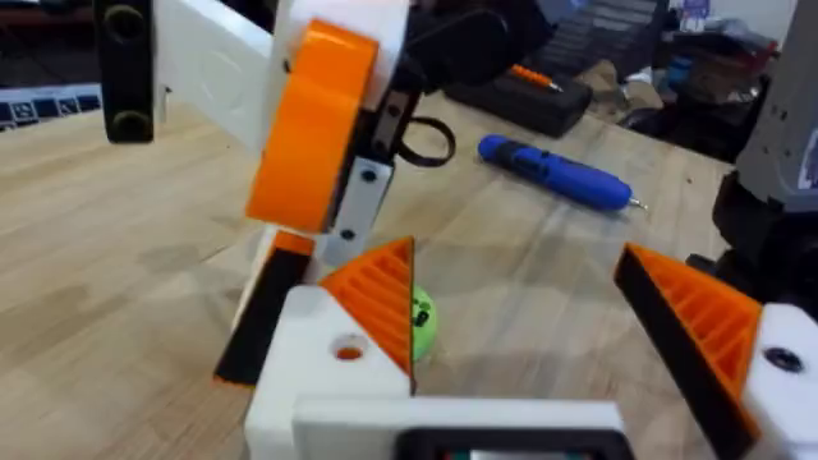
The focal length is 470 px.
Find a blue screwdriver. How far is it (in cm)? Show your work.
Pixel: (556, 173)
Endpoints: (480, 144), (642, 206)
Apparent size = √((642 − 480)² + (206 − 144)²) = 173 px
True size ≈ 23.5 cm
Distance from the camera = focal length × true size / apparent size = 470 × 23.5 / 173 = 63.8 cm
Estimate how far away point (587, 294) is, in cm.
45.6
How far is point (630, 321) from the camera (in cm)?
43.5
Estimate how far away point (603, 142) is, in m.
0.805
